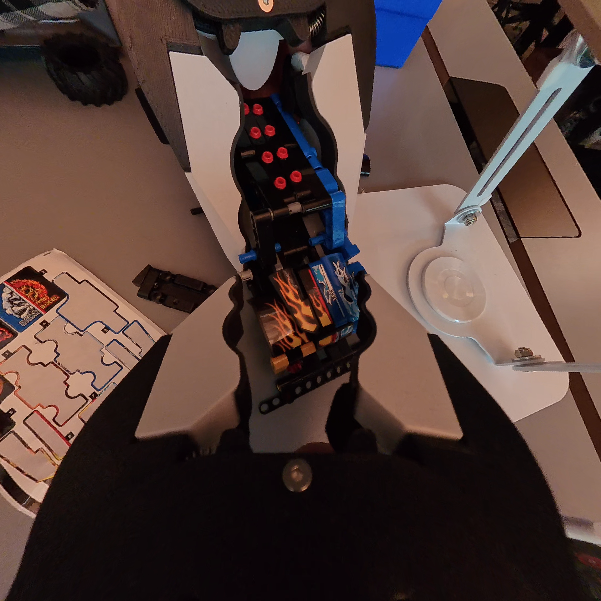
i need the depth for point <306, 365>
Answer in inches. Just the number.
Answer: 6.2
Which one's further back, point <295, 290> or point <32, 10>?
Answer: point <32, 10>
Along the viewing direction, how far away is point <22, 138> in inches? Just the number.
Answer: 7.8
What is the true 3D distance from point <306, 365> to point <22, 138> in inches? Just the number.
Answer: 11.1
